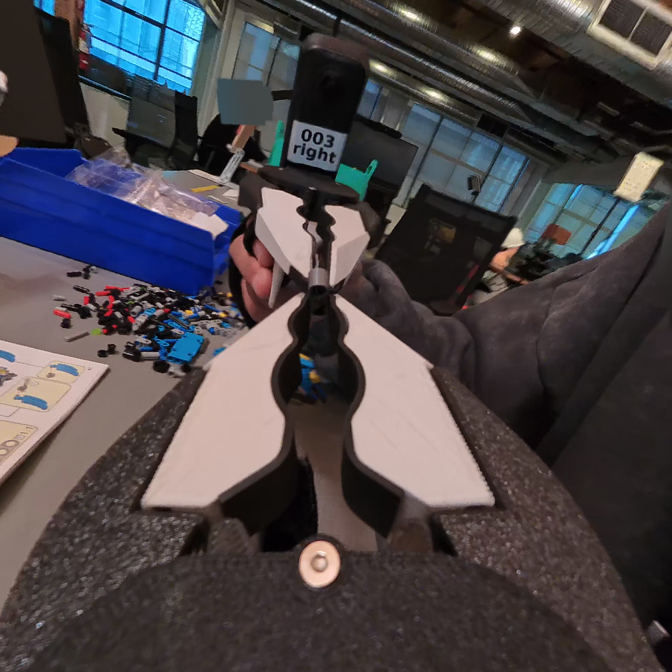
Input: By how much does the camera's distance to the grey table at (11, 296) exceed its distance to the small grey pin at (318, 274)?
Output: 21.4 cm
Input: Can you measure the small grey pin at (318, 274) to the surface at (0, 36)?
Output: 47.1 cm
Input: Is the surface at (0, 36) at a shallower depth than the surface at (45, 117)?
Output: yes
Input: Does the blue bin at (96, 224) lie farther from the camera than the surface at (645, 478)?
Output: yes
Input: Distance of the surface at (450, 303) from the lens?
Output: 134.8 cm
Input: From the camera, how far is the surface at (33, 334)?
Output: 32.2 cm
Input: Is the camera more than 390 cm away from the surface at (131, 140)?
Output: no
